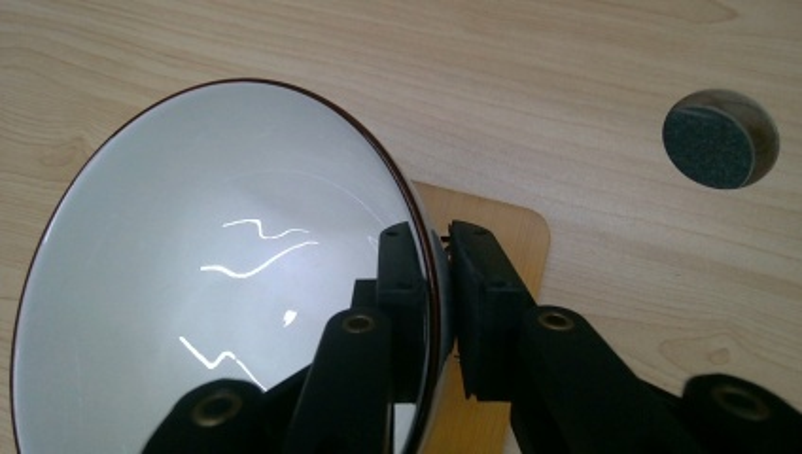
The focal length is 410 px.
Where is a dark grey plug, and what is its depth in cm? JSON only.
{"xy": [719, 139], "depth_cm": 20.1}
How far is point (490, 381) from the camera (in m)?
0.078
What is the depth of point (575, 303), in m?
0.188
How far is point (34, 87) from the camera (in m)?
0.242
